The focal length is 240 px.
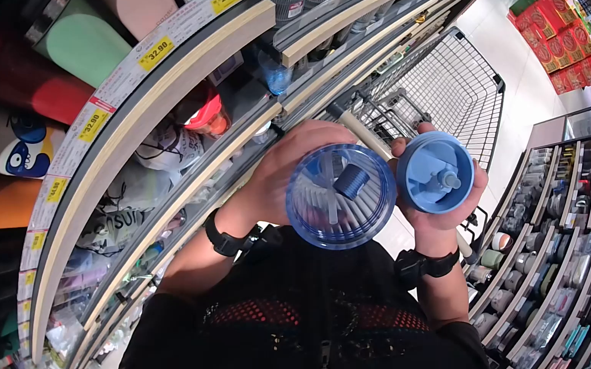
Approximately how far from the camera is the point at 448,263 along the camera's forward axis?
27.5cm

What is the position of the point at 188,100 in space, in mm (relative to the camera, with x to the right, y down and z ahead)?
(-173, -134, 335)

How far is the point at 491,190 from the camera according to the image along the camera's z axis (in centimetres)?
138.7

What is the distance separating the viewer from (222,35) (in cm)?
17.6

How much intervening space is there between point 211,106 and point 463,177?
367 millimetres

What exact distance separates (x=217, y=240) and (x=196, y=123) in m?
0.192

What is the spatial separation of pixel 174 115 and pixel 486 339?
1.596m

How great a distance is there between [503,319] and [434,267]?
119.5cm

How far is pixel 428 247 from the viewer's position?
0.285 m

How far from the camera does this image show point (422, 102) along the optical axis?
37.87 inches

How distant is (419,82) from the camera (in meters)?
0.958

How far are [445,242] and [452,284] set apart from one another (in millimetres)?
83

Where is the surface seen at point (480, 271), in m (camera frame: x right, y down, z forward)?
(1.250, 0.597, 1.157)

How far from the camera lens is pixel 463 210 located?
0.727ft

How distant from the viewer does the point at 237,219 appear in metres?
0.273

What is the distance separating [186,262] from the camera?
30.0cm

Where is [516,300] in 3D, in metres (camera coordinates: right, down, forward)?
(1.208, 0.651, 0.735)
